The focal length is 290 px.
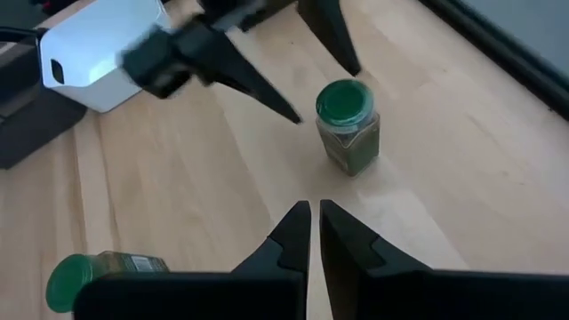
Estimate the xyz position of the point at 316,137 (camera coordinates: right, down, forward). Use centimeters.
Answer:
(3.6, -2.9, 33.9)

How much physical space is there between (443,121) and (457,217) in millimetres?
103

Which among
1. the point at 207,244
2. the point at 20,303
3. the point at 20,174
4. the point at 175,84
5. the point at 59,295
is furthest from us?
the point at 20,174

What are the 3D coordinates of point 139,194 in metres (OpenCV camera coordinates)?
(-0.193, 0.042, 0.378)

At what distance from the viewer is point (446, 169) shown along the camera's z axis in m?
0.28

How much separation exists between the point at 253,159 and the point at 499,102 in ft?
0.89

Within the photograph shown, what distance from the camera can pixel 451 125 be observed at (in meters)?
0.30

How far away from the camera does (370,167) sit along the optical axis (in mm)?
307

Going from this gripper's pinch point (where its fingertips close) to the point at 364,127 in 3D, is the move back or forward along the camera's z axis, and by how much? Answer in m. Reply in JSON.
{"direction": "forward", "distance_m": 0.115}

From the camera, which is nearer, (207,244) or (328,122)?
(328,122)

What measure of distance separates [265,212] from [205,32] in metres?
0.20

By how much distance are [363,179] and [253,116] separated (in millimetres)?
162

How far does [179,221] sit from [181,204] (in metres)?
0.02

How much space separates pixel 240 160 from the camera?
0.35 m

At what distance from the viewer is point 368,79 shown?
1.147ft

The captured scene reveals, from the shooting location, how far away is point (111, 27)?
0.47m

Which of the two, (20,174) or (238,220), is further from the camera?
(20,174)

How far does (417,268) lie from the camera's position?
0.06m

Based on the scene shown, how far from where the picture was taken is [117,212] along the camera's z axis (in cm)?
37.6

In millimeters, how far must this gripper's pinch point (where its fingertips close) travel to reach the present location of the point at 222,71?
112

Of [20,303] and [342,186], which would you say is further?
[20,303]

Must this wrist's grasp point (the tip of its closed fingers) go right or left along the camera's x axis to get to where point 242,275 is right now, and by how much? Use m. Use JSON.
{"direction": "left", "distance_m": 0.016}

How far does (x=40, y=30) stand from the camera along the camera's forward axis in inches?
19.18

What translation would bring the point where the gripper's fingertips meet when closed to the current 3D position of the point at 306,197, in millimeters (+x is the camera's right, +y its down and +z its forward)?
(12, 20, 204)

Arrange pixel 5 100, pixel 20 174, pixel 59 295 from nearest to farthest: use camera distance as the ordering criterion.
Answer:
pixel 59 295 → pixel 20 174 → pixel 5 100

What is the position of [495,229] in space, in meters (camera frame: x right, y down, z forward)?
(0.186, 0.060, 0.253)

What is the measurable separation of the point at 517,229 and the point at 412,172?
98 mm
